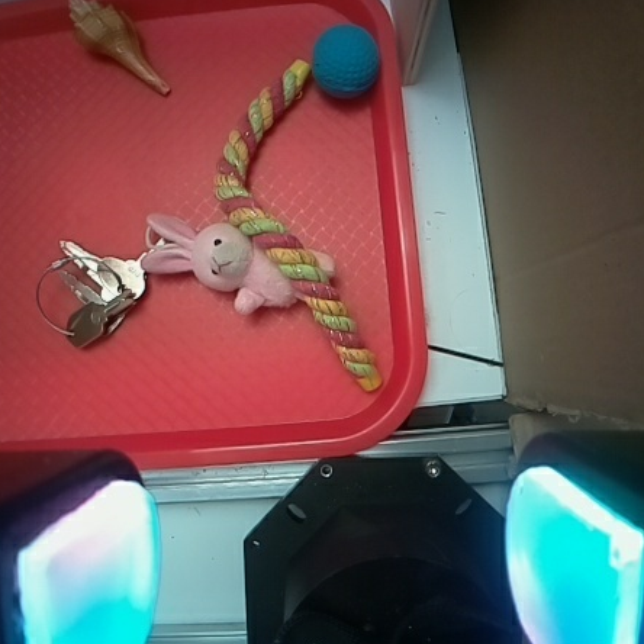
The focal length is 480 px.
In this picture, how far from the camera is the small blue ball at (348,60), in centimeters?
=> 27.6
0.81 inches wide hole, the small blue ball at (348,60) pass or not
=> nope
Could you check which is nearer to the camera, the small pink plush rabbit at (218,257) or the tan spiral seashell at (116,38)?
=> small pink plush rabbit
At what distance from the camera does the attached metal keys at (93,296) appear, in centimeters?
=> 29.4
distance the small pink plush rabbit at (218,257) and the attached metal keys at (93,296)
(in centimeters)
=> 9.5
